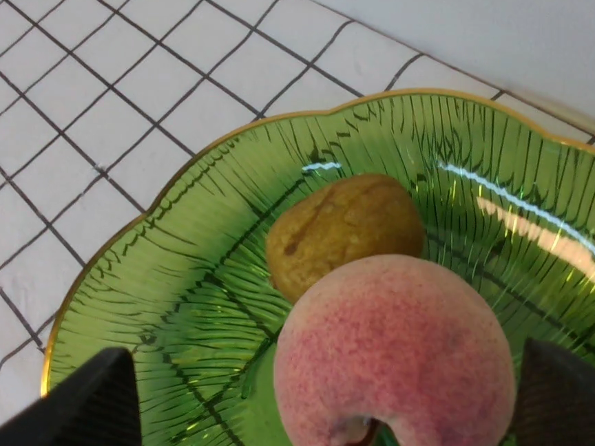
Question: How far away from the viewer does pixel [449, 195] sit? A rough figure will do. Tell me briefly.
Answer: About 26 cm from the camera.

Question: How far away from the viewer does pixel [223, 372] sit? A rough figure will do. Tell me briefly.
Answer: About 27 cm from the camera.

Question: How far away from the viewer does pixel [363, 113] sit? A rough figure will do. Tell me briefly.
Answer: About 27 cm from the camera.

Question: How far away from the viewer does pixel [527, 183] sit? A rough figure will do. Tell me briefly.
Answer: About 24 cm from the camera.

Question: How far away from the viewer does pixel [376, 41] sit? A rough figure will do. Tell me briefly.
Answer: About 34 cm from the camera.

